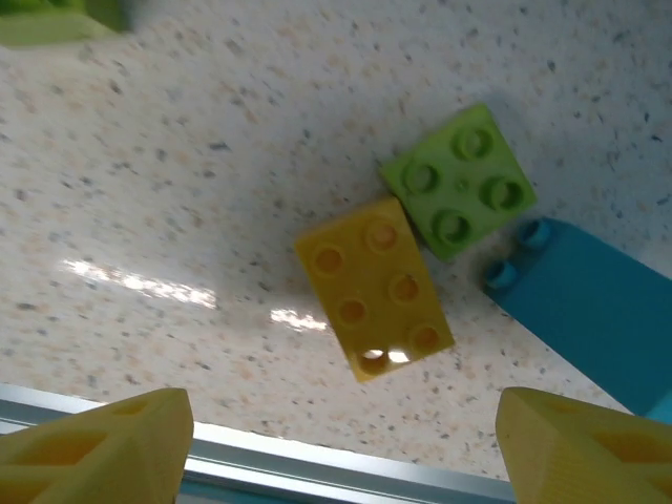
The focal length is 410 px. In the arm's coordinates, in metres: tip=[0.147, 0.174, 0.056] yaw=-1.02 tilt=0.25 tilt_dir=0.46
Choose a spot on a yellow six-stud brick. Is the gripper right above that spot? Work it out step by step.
Yellow six-stud brick: pixel (374, 289)
Spot straight below the gripper: (341, 355)
Gap right in the picture: about 0.009 m
Gap up in the picture: about 0.020 m
Picture right, in the arm's axes = (cos(yaw), sin(yaw)) = (cos(-1.02), sin(-1.02)) = (0.523, -0.852)
Picture up, in the arm's axes = (-sin(yaw), cos(yaw)) = (0.852, 0.523)
Move = gap right * picture right + gap up * picture up = 0.009 * (0.523, -0.852) + 0.020 * (0.852, 0.523) = (0.022, 0.003) m
New position = tip + move = (0.147, 0.174) + (0.022, 0.003) = (0.169, 0.177) m
Length of the move = sqrt(0.022^2 + 0.003^2) = 0.022 m
Lined up (within 0.02 m)? 0.022 >= 0.02, so no
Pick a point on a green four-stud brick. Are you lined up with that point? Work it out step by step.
Green four-stud brick: pixel (459, 192)
Spot straight below the gripper: (341, 355)
Gap right in the picture: about 0.032 m
Gap up in the picture: about 0.047 m
Picture right, in the arm's axes = (cos(yaw), sin(yaw)) = (cos(-1.02), sin(-1.02)) = (0.523, -0.852)
Picture up, in the arm's axes = (-sin(yaw), cos(yaw)) = (0.852, 0.523)
Move = gap right * picture right + gap up * picture up = 0.032 * (0.523, -0.852) + 0.047 * (0.852, 0.523) = (0.057, -0.003) m
New position = tip + move = (0.147, 0.174) + (0.057, -0.003) = (0.204, 0.171) m
Length of the move = sqrt(0.057^2 + (-0.003)^2) = 0.057 m
Lined up (within 0.02 m)? 0.057 >= 0.02, so no
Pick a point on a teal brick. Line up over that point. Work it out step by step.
Teal brick: pixel (588, 311)
Spot straight below the gripper: (341, 355)
Gap right in the picture: about 0.065 m
Gap up in the picture: about 0.015 m
Picture right, in the arm's axes = (cos(yaw), sin(yaw)) = (cos(-1.02), sin(-1.02)) = (0.523, -0.852)
Picture up, in the arm's axes = (-sin(yaw), cos(yaw)) = (0.852, 0.523)
Move = gap right * picture right + gap up * picture up = 0.065 * (0.523, -0.852) + 0.015 * (0.852, 0.523) = (0.047, -0.048) m
New position = tip + move = (0.147, 0.174) + (0.047, -0.048) = (0.194, 0.126) m
Length of the move = sqrt(0.047^2 + (-0.048)^2) = 0.067 m
Lined up to begin with (within 0.02 m)? 0.067 >= 0.02, so no
